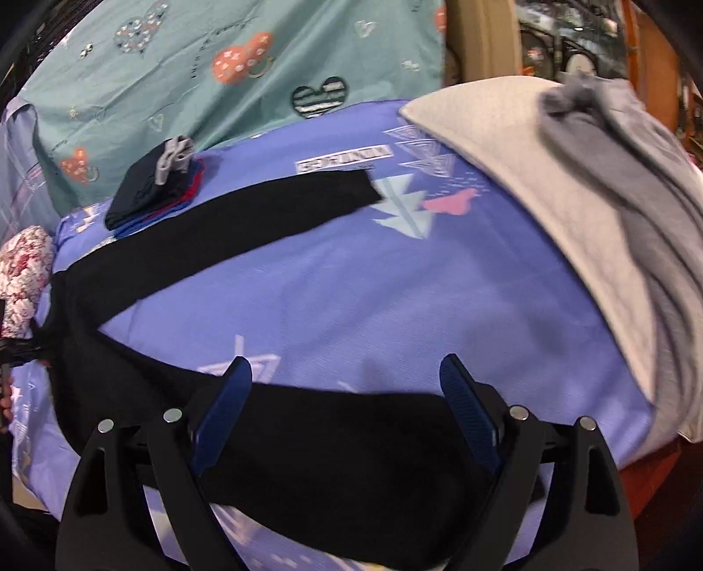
Q1. Now determine: the spot at x=468, y=411 or the spot at x=258, y=425, which is farther from the camera?
A1. the spot at x=258, y=425

Q2. Report the depth value at the spot at x=308, y=432.
A2. 18 cm

Q3. Checking: how far is the spot at x=329, y=363 from my camera right now?
A3. 23 cm

Q4. Camera-to-spot at x=448, y=147 range?
A4. 45 cm

Q5. Which object has the greater depth, the spot at x=480, y=207 or the spot at x=560, y=242?
A5. the spot at x=480, y=207

Q6. distance the spot at x=258, y=425 and the spot at x=448, y=147
A6. 53 cm

Q7. Between the spot at x=308, y=432 and the spot at x=480, y=207, what's the distance?
A7. 35 cm

